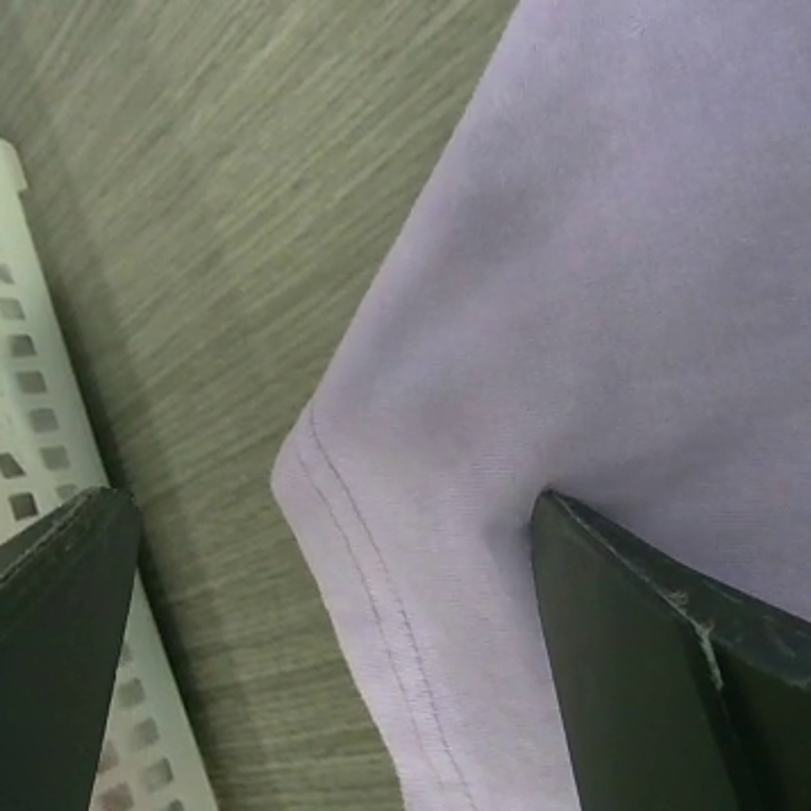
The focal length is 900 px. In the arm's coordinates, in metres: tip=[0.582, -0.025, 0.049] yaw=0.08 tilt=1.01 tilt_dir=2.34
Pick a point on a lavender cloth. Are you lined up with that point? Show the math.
Lavender cloth: pixel (728, 273)
Spot straight below the gripper: (410, 490)
Offset right in the image ≈ 0.054 m
Offset up in the image ≈ 0.041 m
Image right, in the arm's axes = (cos(yaw), sin(yaw)) = (cos(0.08), sin(0.08)) = (0.997, 0.080)
Image up, in the arm's axes = (-sin(yaw), cos(yaw)) = (-0.080, 0.997)
Move = offset right × image right + offset up × image up = 0.054 × (0.997, 0.080) + 0.041 × (-0.080, 0.997) = (0.051, 0.045) m
Target = tip + move = (0.582, -0.025) + (0.051, 0.045) = (0.633, 0.020) m
Distance to move = √(0.051² + 0.045²) = 0.068 m
Lined up (within 0.02 m)? 0.068 ≥ 0.02, so no
